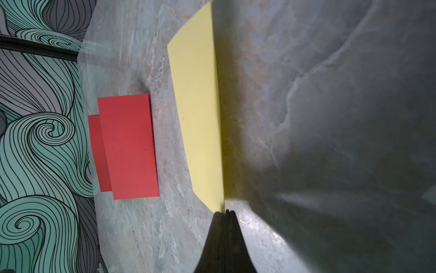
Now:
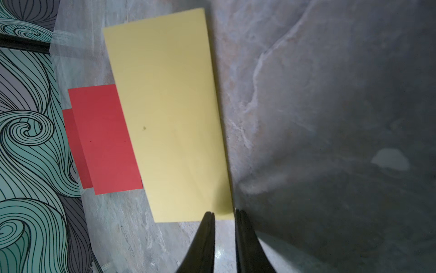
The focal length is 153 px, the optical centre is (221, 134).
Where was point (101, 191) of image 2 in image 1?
[120, 196]
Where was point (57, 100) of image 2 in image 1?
[80, 104]
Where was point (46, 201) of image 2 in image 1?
[62, 200]
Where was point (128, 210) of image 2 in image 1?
[141, 216]
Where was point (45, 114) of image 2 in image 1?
[68, 116]
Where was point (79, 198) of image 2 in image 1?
[92, 198]
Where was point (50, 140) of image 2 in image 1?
[70, 141]
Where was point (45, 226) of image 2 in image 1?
[59, 224]
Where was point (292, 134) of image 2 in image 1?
[328, 159]
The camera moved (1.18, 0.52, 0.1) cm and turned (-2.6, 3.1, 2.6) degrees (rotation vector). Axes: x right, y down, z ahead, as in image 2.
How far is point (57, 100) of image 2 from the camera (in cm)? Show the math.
Match in image 1: (80, 104)
Lens distortion: small
Without the rotation = (80, 104) rotated by (2.6, -3.1, -2.6) degrees = (61, 102)
Parallax in x = 61 - 57 = 4 px, too small to triangulate
Depth ≈ 57.4 cm
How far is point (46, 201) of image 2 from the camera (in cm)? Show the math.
Match in image 1: (62, 200)
Lens distortion: small, but non-square pixels can throw off triangulation
Depth ≈ 55.9 cm
